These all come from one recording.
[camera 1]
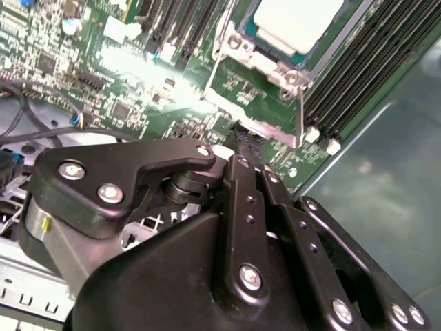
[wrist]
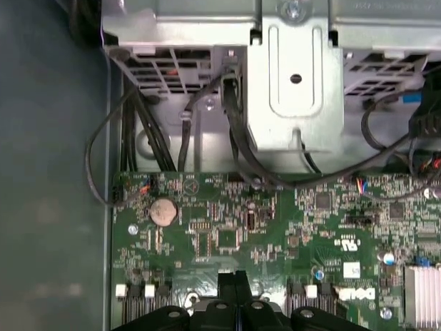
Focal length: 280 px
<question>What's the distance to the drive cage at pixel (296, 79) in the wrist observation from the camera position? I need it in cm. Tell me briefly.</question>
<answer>Its depth is about 14.3 cm.</answer>
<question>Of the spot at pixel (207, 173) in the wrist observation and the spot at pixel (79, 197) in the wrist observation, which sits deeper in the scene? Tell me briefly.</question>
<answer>The more distant is the spot at pixel (207, 173) in the wrist observation.</answer>
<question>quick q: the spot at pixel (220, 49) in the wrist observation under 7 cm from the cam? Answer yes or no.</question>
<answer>No</answer>
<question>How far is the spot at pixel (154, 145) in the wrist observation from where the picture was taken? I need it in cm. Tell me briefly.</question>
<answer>It's roughly 22.8 cm from the lens.</answer>
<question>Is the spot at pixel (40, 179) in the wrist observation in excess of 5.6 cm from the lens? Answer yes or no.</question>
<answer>Yes</answer>
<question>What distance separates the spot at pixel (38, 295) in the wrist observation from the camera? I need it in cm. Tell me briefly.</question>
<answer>Depth: 12.9 cm.</answer>
